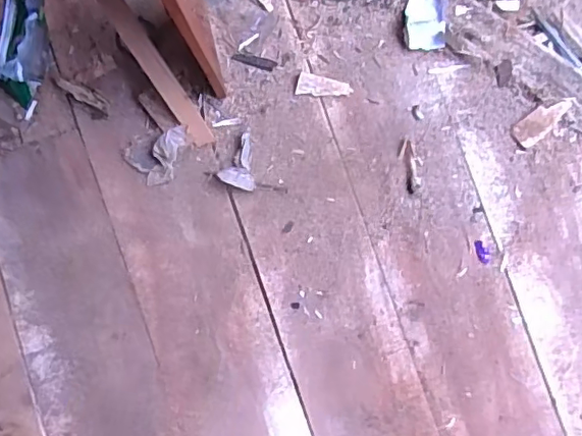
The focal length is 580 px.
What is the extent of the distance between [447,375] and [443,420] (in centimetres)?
6.5

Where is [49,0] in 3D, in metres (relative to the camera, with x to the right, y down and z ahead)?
(-0.357, -0.322, 0.841)

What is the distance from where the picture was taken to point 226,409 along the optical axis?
818 millimetres

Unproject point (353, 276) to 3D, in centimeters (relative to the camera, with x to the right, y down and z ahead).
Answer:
(9.1, 8.6, 85.0)

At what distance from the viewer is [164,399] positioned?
812mm

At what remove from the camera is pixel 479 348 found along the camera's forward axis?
856 millimetres

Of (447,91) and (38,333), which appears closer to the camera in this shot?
(38,333)

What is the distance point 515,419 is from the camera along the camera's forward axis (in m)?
0.855

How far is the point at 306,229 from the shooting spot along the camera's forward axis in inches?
33.49

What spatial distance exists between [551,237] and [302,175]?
39.0cm

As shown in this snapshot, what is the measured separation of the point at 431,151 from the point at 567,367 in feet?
1.242

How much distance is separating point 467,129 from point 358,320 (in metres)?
0.333

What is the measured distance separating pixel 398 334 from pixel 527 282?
212 millimetres

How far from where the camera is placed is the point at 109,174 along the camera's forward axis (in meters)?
0.833

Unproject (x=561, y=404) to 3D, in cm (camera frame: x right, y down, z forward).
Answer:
(39.9, 27.7, 86.4)

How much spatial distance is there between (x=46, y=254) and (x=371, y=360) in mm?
494

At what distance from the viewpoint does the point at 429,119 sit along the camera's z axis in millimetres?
880

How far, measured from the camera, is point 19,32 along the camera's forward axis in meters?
0.835

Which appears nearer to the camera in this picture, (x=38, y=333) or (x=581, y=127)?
(x=38, y=333)

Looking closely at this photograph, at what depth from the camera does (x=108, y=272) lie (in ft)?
2.699
